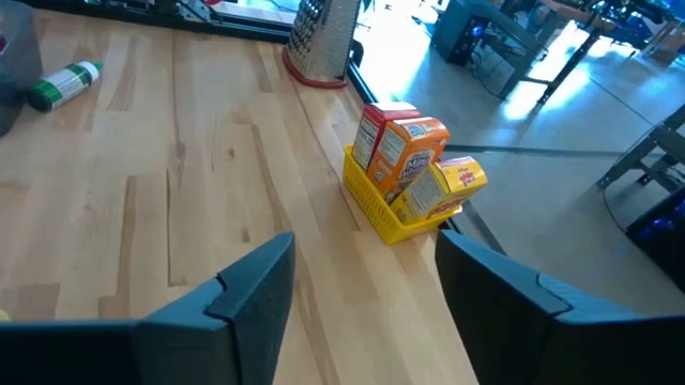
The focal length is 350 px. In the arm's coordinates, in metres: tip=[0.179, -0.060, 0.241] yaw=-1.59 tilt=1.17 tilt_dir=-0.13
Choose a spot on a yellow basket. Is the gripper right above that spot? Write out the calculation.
Yellow basket: at (393, 231)
Spot straight below the gripper: below the picture
Offset right in the picture ≈ 0.117 m
Offset up in the picture ≈ 0.212 m
Picture right, in the arm's axes = (cos(yaw), sin(yaw)) = (cos(-1.59), sin(-1.59)) = (-0.019, -1.000)
Picture up, in the arm's axes = (-sin(yaw), cos(yaw)) = (1.000, -0.019)
Move = offset right · picture right + offset up · picture up = 0.117 · (-0.019, -1.000) + 0.212 · (1.000, -0.019) = (0.210, -0.121) m
Goal = tip + move = (0.179, -0.060) + (0.210, -0.121) = (0.389, -0.181) m
Distance to move = √(0.210² + (-0.121)²) = 0.242 m
Lined up (within 0.02 m)? 0.242 ≥ 0.02, so no
